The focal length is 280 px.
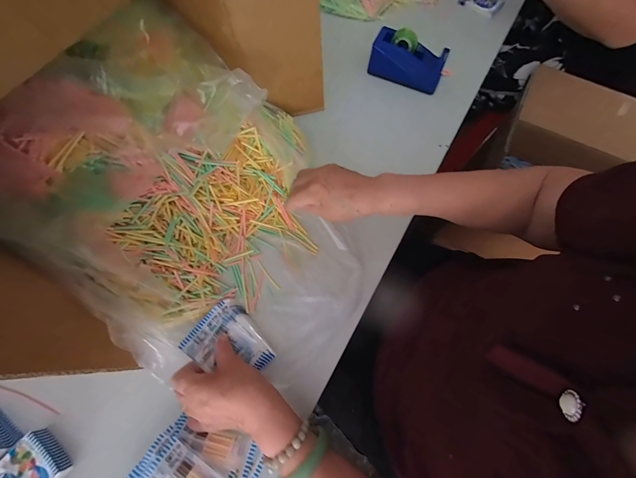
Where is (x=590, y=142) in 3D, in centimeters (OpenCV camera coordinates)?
(66.7, -23.6, 67.6)

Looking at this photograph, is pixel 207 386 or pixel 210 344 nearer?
pixel 207 386

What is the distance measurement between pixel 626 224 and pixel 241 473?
0.49 meters

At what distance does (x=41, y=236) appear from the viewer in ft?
1.10

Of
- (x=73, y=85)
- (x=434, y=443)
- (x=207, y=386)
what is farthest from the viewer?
(x=73, y=85)

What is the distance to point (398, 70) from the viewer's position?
0.57m

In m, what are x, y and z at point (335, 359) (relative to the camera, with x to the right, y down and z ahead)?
(0.024, 0.170, 0.392)

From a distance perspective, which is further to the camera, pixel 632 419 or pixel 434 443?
pixel 434 443

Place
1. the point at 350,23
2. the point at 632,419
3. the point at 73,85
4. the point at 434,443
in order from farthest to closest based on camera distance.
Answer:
the point at 350,23 > the point at 73,85 > the point at 434,443 > the point at 632,419

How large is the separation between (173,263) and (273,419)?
0.26 metres

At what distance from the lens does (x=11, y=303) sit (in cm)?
29.5

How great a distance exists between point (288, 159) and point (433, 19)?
59.3cm

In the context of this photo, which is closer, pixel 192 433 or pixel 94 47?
pixel 192 433

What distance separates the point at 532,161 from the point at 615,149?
0.520 feet

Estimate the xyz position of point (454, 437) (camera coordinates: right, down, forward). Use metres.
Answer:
(0.117, 0.169, 0.236)

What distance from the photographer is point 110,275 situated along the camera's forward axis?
0.36m

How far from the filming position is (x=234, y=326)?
1.312 ft

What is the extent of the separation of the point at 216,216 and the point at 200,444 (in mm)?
308

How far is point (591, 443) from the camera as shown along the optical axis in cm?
17.5

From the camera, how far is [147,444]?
14.93 inches

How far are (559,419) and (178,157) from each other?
51.1 cm

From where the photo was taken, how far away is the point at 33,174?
34.9cm

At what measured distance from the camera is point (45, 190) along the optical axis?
13.93 inches
